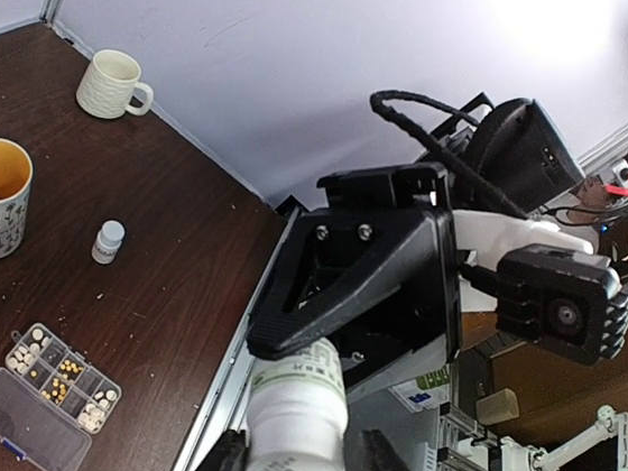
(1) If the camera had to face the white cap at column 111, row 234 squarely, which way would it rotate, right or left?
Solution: left
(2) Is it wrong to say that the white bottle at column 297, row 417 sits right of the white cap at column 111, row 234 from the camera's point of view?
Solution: no
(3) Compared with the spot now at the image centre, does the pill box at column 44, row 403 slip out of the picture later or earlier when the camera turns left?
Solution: later
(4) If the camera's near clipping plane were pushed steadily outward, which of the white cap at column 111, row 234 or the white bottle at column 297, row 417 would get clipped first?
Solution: the white bottle
